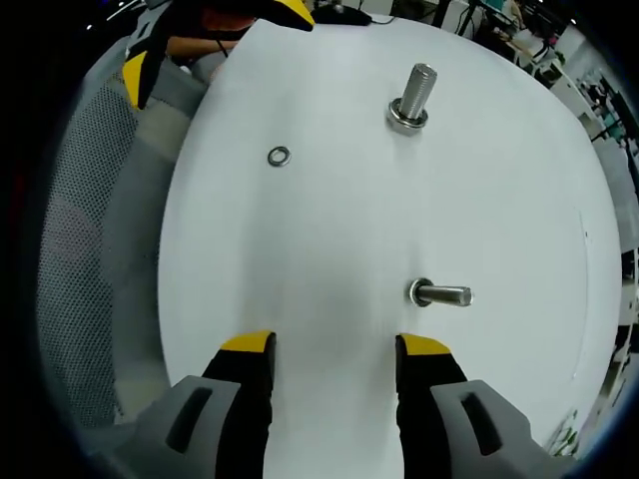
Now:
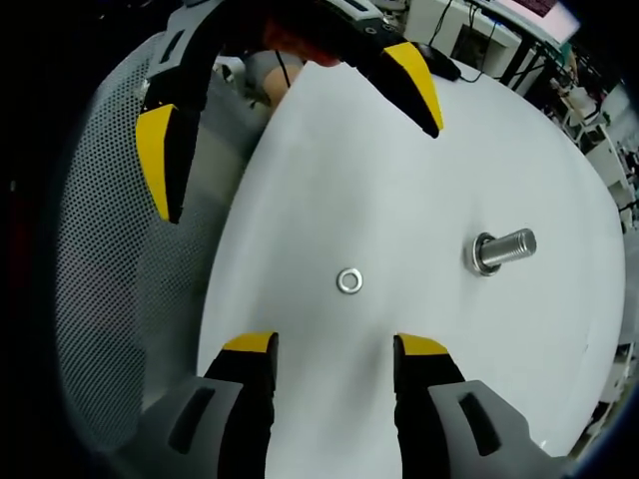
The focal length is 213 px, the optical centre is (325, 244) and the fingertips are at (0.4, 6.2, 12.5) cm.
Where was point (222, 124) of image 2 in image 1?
[172, 93]
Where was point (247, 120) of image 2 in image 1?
[193, 85]
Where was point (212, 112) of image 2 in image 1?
[164, 85]
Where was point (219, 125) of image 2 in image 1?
[170, 97]
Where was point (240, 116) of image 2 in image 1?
[187, 82]
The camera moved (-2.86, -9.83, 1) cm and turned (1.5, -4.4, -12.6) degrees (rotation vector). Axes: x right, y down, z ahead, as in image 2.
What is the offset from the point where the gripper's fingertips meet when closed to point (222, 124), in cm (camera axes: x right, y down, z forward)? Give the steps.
In image 1: (172, 93)
Lens distortion: too large to triangulate
Depth ≈ 16.3 cm
Right of the camera ≈ -10.0 cm
Down from the camera ≈ -11.6 cm
Offset = (right, down, depth) - fingertips = (-10.0, -11.6, 16.3) - (0.4, 6.2, 12.5) = (-10.4, -17.8, 3.8) cm
Between the fingers? no
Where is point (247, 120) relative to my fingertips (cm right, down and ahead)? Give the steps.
In image 1: (193, 85)
Lens distortion: too large to triangulate
Depth ≈ 17.8 cm
Right of the camera ≈ -8.0 cm
Down from the camera ≈ -12.6 cm
Offset = (right, down, depth) - fingertips = (-8.0, -12.6, 17.8) - (0.4, 6.2, 12.5) = (-8.4, -18.8, 5.3) cm
Between the fingers? no
